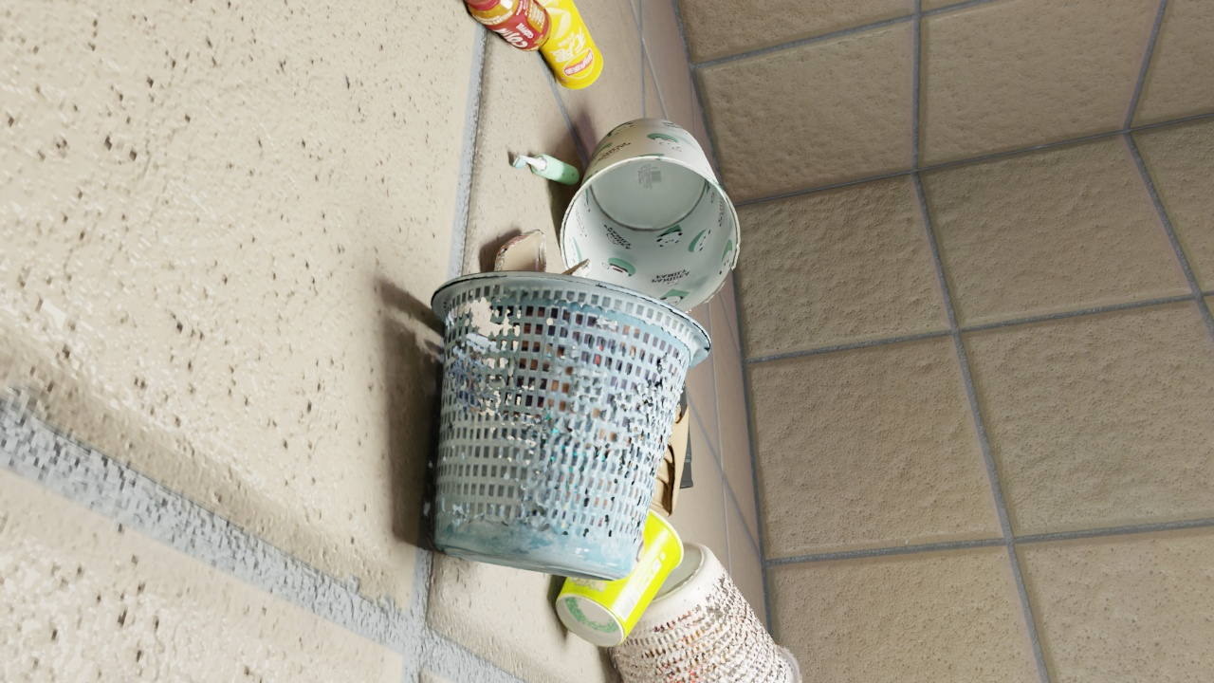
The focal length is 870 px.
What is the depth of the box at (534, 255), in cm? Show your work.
Opposite edges: (495, 257), (588, 262)
Physical size across the view ≈ 9.7 cm
Size in the image = sqrt((588 - 495)^2 + (262 - 257)^2) = 93 px
Depth = focal length * physical size / size in the image = 870 * 9.7 / 93 = 90.7 cm
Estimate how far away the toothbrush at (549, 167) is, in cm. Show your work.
Opposite edges: (514, 156), (579, 180)
Physical size across the view ≈ 8.6 cm
Size in the image = sqrt((579 - 514)^2 + (180 - 156)^2) = 69 px
Depth = focal length * physical size / size in the image = 870 * 8.6 / 69 = 108.4 cm
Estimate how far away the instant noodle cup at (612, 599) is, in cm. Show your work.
Opposite edges: (662, 516), (576, 636)
Physical size across the view ≈ 15.6 cm
Size in the image = sqrt((662 - 576)^2 + (636 - 516)^2) = 148 px
Depth = focal length * physical size / size in the image = 870 * 15.6 / 148 = 91.7 cm
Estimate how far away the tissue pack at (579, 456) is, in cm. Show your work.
Opposite edges: (575, 412), (575, 493)
Physical size across the view ≈ 9.1 cm
Size in the image = 493 - 412 = 81 px
Depth = focal length * physical size / size in the image = 870 * 9.1 / 81 = 97.7 cm
